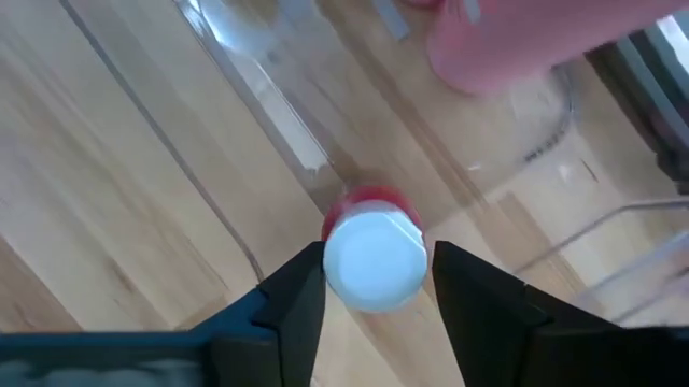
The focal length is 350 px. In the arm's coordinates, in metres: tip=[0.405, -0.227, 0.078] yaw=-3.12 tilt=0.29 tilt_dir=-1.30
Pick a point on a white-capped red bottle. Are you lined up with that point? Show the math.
White-capped red bottle: pixel (374, 253)
Going straight down, the gripper lands at: (383, 254)
Error right in the picture ≈ -0.003 m
Error up in the picture ≈ 0.006 m
Picture right, in the arm's axes = (cos(yaw), sin(yaw)) = (cos(-3.12), sin(-3.12)) = (-1.000, -0.022)
Picture up, in the arm's axes = (-sin(yaw), cos(yaw)) = (0.022, -1.000)
Move = error right × picture right + error up × picture up = -0.003 × (-1.000, -0.022) + 0.006 × (0.022, -1.000) = (0.003, -0.006) m
New position = tip + move = (0.405, -0.227) + (0.003, -0.006) = (0.408, -0.233) m
Length of the move = √(0.003² + (-0.006)²) = 0.007 m
Lined up (within 0.02 m)? 0.007 < 0.02, so yes
